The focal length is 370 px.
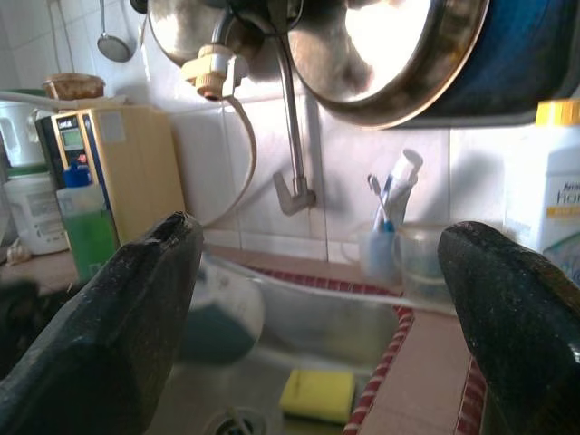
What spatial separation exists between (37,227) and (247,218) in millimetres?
489

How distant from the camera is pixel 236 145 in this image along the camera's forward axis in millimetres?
667

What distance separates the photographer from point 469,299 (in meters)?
0.084

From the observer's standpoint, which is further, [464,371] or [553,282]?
[464,371]

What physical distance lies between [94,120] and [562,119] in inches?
24.88

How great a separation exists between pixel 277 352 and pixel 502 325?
0.576m

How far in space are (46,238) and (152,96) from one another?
0.400m

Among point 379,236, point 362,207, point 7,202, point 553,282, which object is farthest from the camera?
point 7,202

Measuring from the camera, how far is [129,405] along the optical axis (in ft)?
0.203

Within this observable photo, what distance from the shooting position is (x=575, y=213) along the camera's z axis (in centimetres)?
34.8

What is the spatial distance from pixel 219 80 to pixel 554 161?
346 mm

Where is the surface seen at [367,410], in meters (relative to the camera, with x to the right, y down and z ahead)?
(0.064, 0.165, 0.300)

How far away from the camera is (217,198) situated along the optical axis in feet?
2.381

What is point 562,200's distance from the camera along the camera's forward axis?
34.6cm

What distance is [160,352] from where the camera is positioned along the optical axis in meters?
0.073

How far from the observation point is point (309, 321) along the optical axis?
1.825 ft

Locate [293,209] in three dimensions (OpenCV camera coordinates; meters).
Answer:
(0.004, -0.005, 0.556)

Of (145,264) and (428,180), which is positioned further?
(428,180)

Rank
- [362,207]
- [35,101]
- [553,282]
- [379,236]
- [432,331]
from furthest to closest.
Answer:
[35,101] > [362,207] > [379,236] > [432,331] > [553,282]

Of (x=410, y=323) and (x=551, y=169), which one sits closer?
(x=551, y=169)

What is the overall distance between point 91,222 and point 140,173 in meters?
0.144

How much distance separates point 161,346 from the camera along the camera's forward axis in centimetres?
7.3

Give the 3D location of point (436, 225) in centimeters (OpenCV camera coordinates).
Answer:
(19.4, 1.6, 48.1)
